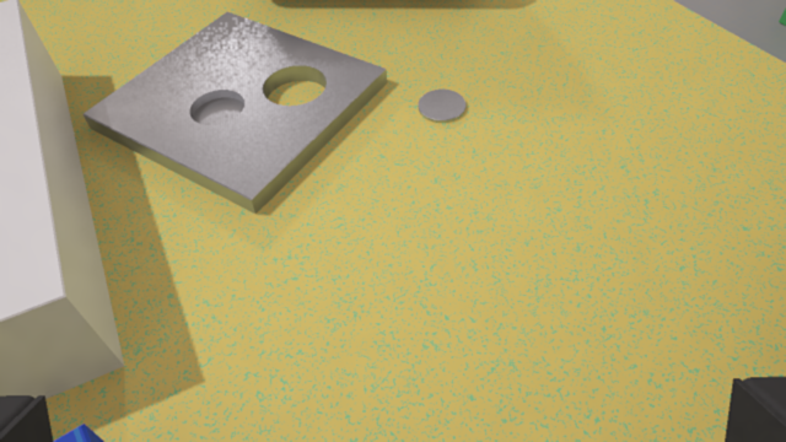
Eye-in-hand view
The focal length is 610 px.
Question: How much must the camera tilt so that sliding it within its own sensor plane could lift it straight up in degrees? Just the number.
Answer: 50

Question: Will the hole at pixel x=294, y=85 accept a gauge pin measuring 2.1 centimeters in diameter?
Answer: yes

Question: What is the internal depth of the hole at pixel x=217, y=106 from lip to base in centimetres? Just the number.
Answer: 0.5

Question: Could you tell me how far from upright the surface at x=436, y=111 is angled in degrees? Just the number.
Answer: 90

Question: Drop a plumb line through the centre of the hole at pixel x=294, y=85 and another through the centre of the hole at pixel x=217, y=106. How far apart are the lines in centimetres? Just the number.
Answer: 3.8

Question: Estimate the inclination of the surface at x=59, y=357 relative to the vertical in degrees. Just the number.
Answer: 0

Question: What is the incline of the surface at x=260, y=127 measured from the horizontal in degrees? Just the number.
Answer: 0

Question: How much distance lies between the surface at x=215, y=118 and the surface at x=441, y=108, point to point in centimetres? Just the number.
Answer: 10.7

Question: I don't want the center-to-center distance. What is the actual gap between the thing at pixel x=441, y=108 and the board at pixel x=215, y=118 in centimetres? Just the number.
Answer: 2.1

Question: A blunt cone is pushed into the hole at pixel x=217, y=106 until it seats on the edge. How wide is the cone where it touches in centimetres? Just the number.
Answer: 2.6

